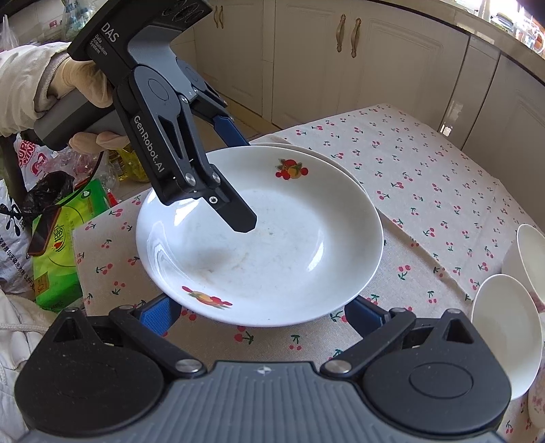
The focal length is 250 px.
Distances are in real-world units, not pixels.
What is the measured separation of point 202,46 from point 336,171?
1.678 m

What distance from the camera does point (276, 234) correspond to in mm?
176

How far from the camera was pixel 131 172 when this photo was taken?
40.55 inches

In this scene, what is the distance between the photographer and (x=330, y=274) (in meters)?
0.147

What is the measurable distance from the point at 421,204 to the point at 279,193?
190 mm

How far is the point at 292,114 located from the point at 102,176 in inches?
33.28

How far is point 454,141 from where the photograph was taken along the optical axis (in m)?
0.525

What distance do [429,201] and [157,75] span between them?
316 millimetres

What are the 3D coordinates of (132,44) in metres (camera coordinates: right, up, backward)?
(-0.076, 0.109, -0.100)

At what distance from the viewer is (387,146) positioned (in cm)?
33.7

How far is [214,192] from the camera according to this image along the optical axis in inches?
5.59

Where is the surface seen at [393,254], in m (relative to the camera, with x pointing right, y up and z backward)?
(0.126, -0.020, -0.224)

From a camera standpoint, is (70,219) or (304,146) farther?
(70,219)

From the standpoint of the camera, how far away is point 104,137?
15.8 cm

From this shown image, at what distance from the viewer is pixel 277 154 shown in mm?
210

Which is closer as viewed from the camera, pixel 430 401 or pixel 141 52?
pixel 430 401

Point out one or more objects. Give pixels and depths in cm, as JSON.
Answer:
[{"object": "green pack", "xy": [61, 245], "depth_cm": 48.0}, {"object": "white deep plate", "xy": [272, 255], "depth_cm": 16.3}]

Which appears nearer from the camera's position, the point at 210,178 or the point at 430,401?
the point at 430,401
